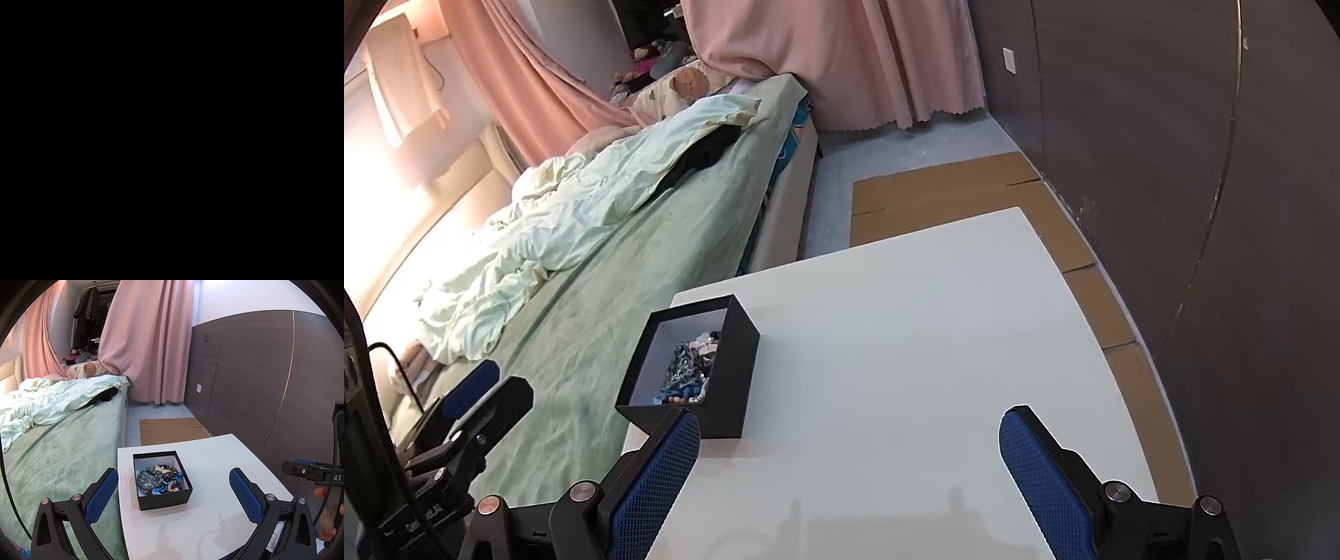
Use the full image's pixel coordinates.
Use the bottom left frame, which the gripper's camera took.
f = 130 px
Input: Distance of the green sheet at (60,448) relative to point (87,472)?
a. 33.1 centimeters b. 17.3 centimeters
Output: b
Input: Find the distance between the green sheet at (60,448) and the camera.
a. 32.7 centimeters b. 15.6 centimeters
Output: a
Input: Roughly how far is the white table at (215,463) from the open black box at (165,498) in the actual scene?
a. 20.2 centimeters b. 37.0 centimeters
Output: a
Input: How far from the camera would you say the dark panelled wall at (269,377) is?
a. 58.3 centimeters b. 124.2 centimeters
Output: a
